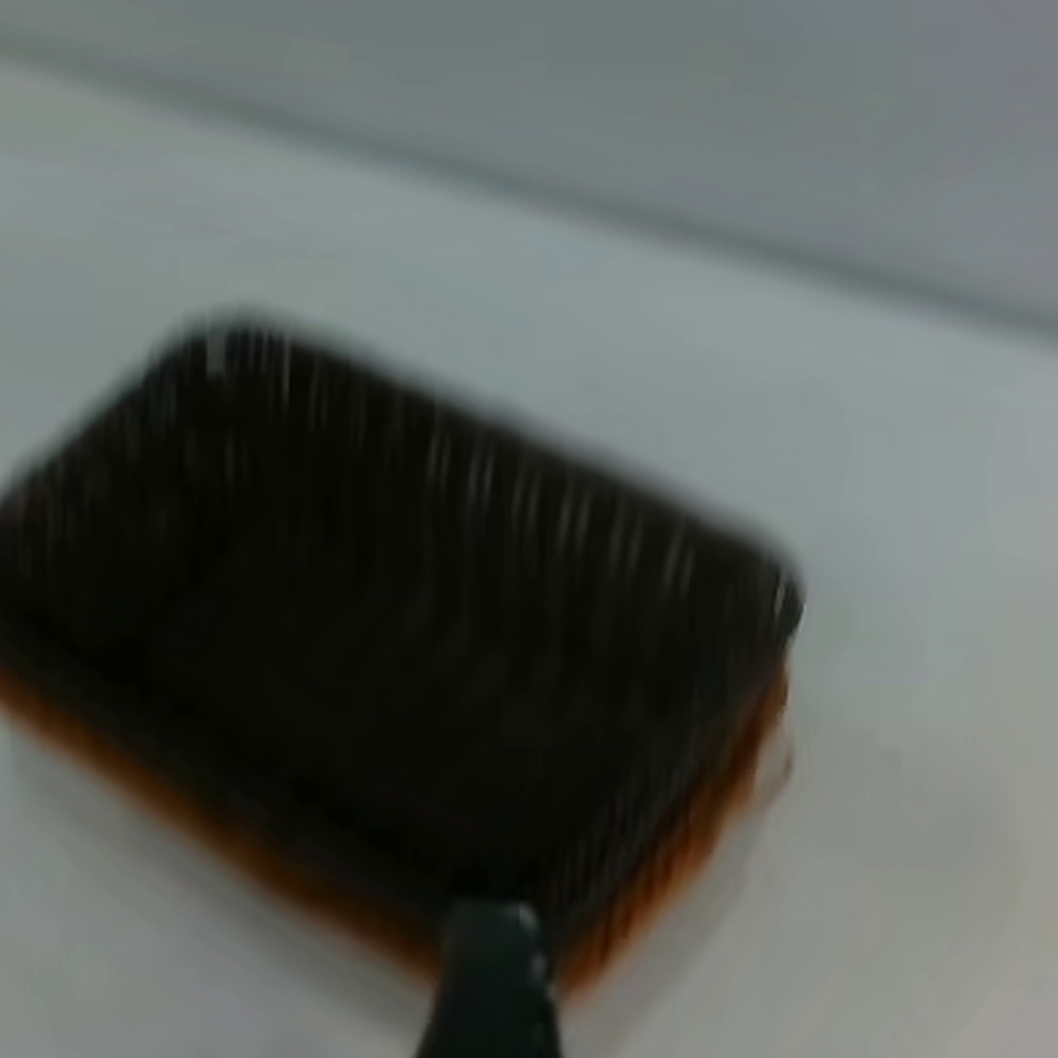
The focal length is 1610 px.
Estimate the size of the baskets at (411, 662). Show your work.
Physical size: about 29.8 cm
Edges: (21, 474), (711, 808)
Size in pixels = sqrt((711 - 21)^2 + (808 - 474)^2) = 767 px
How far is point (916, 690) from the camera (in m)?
0.686
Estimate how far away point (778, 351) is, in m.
0.803
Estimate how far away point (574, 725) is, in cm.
67.4
